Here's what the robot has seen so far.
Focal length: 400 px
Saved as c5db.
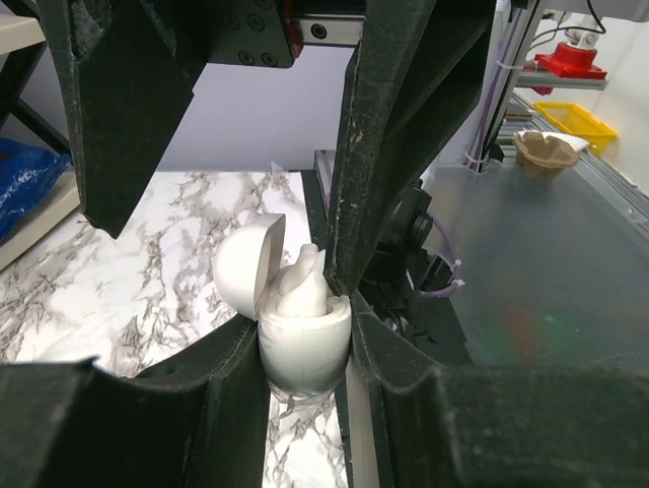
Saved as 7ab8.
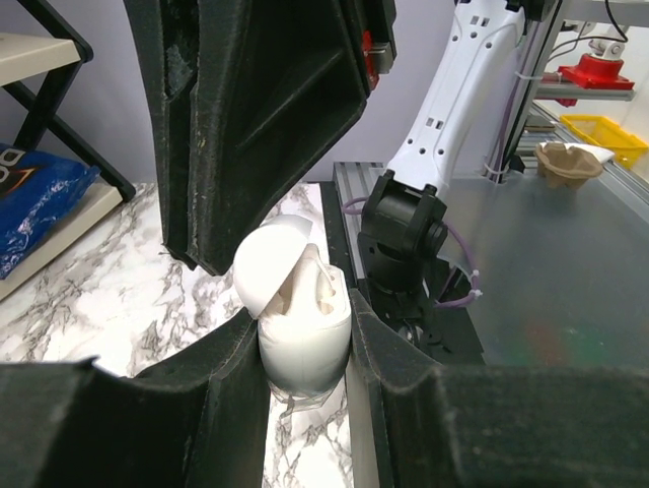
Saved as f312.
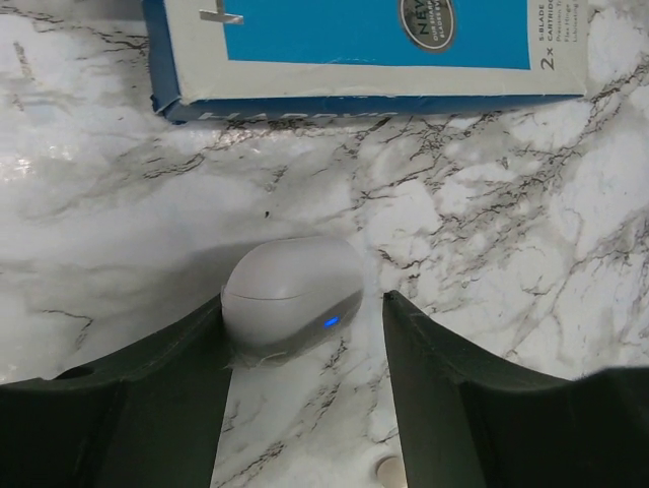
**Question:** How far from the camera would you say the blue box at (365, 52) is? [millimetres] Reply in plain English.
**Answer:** Roughly 133 millimeters.

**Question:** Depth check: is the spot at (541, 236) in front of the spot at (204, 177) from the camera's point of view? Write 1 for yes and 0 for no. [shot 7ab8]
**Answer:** 0

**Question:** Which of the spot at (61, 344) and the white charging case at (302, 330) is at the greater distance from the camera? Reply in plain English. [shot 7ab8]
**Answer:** The spot at (61, 344) lies farther out.

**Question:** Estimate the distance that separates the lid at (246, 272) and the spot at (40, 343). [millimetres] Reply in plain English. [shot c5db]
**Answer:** approx 422 millimeters

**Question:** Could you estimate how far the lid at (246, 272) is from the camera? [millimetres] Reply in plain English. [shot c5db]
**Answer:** That's 93 millimeters.

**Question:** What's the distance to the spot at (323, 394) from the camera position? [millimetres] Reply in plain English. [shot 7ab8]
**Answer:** About 101 millimeters from the camera.

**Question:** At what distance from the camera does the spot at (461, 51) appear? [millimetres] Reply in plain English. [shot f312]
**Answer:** Roughly 153 millimeters.

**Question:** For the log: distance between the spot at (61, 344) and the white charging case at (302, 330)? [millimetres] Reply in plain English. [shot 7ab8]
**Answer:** 436 millimeters

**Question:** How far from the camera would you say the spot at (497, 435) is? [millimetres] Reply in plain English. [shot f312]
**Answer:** It's roughly 53 millimeters from the lens.

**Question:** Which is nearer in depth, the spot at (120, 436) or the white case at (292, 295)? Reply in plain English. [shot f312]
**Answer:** The spot at (120, 436) is closest.

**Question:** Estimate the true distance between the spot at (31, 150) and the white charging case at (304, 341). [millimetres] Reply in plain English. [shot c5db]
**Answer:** Around 552 millimeters.

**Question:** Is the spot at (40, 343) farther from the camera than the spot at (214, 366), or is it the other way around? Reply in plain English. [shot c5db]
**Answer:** Probably the spot at (40, 343).

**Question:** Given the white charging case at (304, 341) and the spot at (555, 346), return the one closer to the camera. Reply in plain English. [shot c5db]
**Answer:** Pretty sure it's the white charging case at (304, 341).

